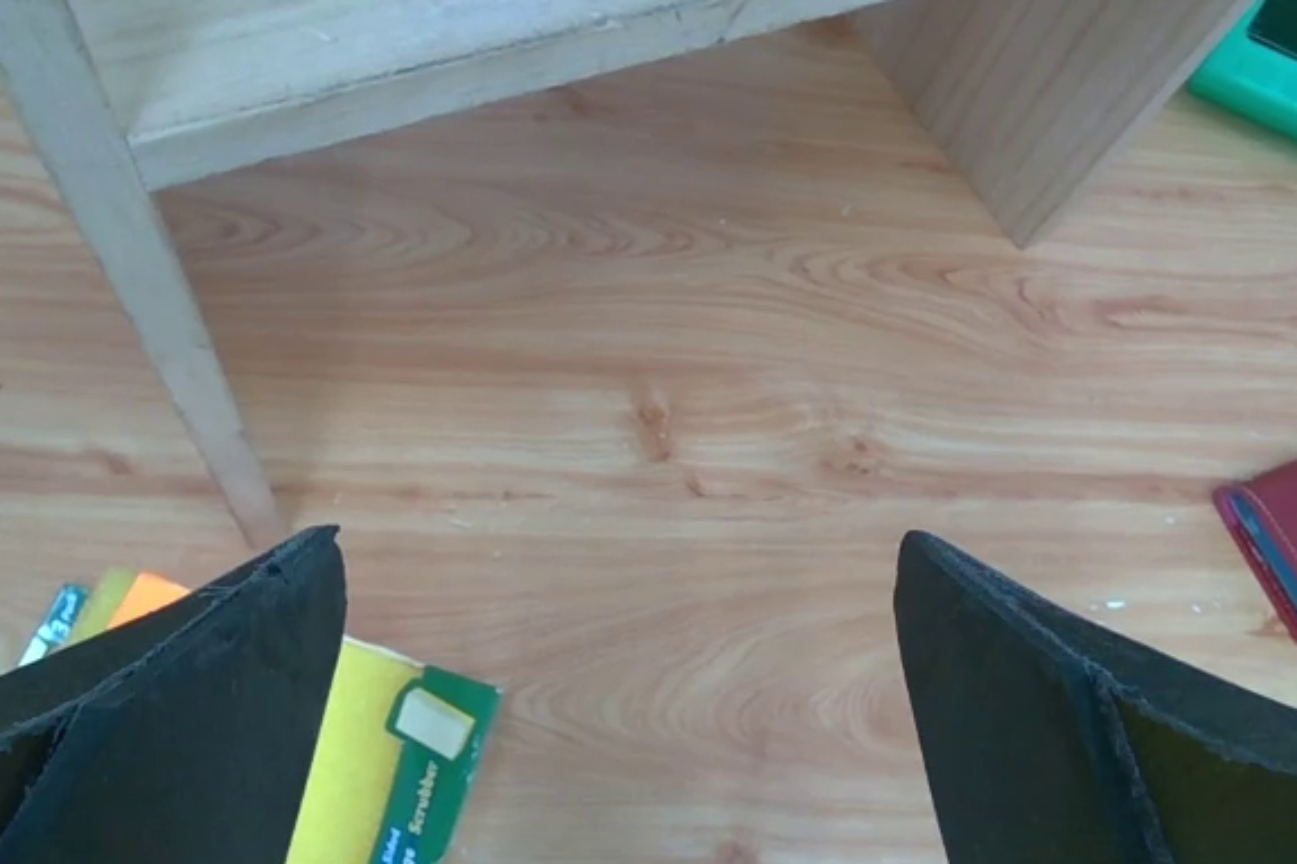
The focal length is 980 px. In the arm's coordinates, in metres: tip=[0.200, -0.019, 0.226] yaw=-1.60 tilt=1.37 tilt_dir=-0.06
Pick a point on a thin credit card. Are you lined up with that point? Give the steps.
Thin credit card: pixel (1268, 553)
Spot straight below the gripper: (527, 765)
Offset right in the image ≈ 0.314 m
Offset up in the image ≈ 0.093 m
Image right, in the arm's axes = (cos(yaw), sin(yaw)) = (cos(-1.60), sin(-1.60)) = (-0.029, -1.000)
Image up, in the arm's axes = (-sin(yaw), cos(yaw)) = (1.000, -0.029)
Move = offset right × image right + offset up × image up = 0.314 × (-0.029, -1.000) + 0.093 × (1.000, -0.029) = (0.084, -0.317) m
Goal = tip + move = (0.200, -0.019) + (0.084, -0.317) = (0.284, -0.336) m
Distance to move = √(0.084² + (-0.317)²) = 0.328 m
Lined up (within 0.02 m)? 0.328 ≥ 0.02, so no
